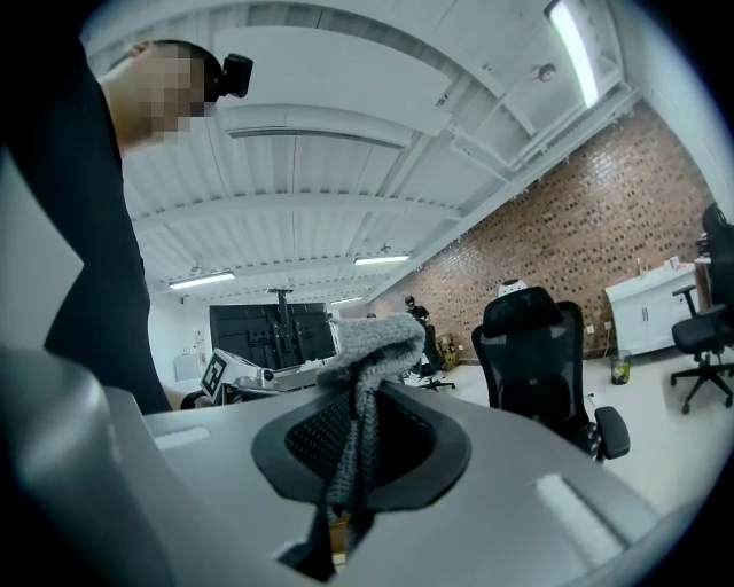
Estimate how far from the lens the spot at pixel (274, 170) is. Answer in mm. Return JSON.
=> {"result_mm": 1388}
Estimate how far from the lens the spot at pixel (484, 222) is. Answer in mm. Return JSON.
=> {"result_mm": 2486}
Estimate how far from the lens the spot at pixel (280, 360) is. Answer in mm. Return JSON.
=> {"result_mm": 1332}
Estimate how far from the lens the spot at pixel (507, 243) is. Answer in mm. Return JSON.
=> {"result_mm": 2193}
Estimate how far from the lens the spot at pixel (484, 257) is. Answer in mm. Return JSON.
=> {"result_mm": 2593}
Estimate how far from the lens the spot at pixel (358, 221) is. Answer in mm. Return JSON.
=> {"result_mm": 2620}
